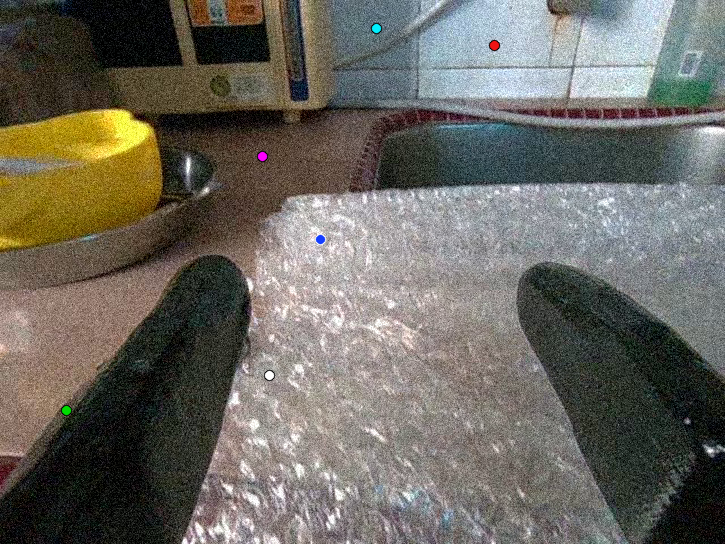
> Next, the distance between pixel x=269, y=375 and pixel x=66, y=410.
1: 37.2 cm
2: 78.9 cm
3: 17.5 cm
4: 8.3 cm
4
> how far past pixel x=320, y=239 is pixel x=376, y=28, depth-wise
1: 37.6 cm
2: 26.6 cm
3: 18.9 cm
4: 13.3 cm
1
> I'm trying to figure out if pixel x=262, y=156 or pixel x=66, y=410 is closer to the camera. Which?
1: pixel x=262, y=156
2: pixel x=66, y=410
2
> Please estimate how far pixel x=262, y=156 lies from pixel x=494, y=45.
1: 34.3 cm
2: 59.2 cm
1
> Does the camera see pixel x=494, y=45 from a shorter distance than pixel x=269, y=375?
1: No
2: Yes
1
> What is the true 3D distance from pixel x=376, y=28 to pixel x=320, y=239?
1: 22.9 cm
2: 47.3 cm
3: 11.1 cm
2
